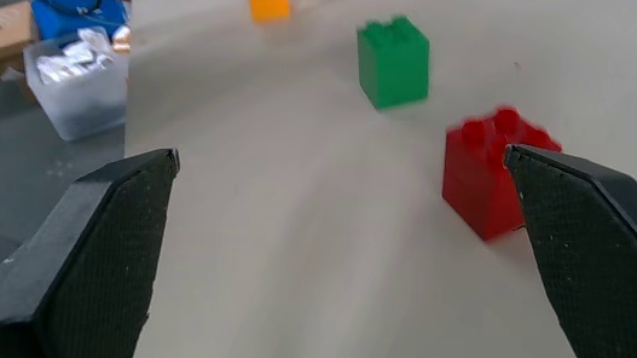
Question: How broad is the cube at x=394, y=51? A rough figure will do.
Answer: 0.04 meters

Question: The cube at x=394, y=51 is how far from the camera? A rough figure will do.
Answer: 0.25 meters

